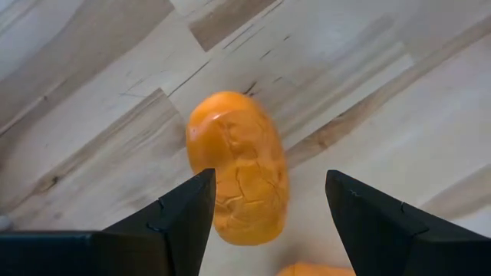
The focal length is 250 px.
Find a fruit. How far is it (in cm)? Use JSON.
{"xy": [232, 138], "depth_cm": 12.5}
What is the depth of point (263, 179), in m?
0.130
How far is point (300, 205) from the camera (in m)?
0.191
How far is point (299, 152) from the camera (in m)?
0.182
